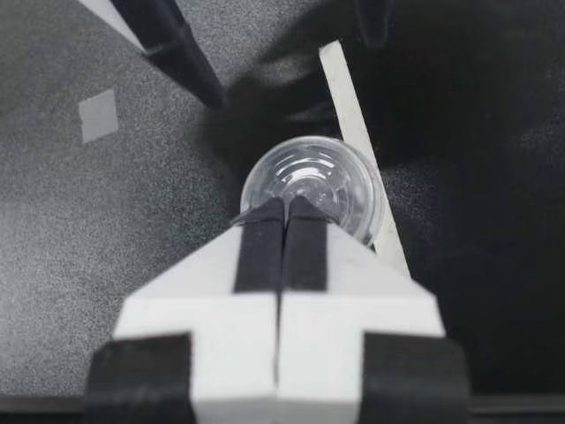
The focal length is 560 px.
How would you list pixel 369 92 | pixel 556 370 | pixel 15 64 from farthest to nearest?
pixel 15 64, pixel 369 92, pixel 556 370

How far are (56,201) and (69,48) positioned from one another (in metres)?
0.08

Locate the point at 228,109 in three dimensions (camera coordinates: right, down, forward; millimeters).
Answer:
(-22, -46, 235)

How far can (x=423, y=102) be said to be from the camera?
0.21 metres

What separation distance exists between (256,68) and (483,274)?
0.12 m

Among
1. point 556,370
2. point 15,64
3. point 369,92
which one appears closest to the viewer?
point 556,370

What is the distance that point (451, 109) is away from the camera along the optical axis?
20.4 cm

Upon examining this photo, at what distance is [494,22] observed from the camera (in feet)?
0.68

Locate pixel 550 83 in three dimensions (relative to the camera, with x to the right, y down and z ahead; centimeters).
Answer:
(9.4, -4.7, 19.5)

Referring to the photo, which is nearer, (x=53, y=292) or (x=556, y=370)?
(x=556, y=370)

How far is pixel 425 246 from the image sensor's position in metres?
0.20

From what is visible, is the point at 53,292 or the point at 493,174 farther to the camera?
the point at 53,292

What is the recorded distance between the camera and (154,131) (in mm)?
244

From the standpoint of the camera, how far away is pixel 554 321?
0.18 meters

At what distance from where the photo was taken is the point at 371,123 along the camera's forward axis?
21.3cm

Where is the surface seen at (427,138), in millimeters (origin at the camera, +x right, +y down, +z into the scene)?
(54, -30, 204)

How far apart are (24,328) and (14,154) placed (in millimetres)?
84

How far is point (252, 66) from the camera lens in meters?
0.24

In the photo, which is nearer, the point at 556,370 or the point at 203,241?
the point at 556,370

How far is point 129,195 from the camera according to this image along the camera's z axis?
0.24 metres

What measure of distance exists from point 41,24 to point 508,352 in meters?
0.26

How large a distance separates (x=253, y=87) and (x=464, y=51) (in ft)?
0.27

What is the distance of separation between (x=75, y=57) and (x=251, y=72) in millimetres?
94
